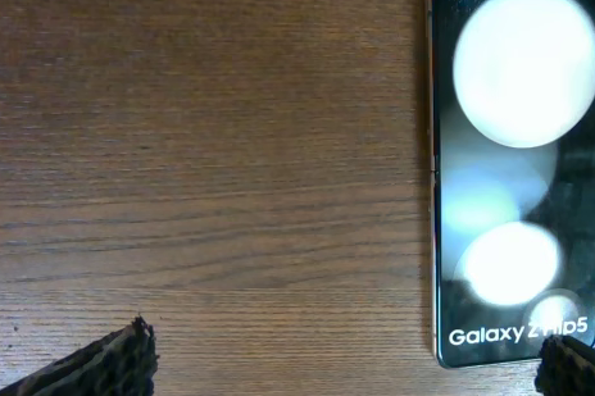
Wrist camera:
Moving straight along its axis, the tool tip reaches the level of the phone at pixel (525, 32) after 4 inches.
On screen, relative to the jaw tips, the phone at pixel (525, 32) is higher.
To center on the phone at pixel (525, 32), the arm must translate right.
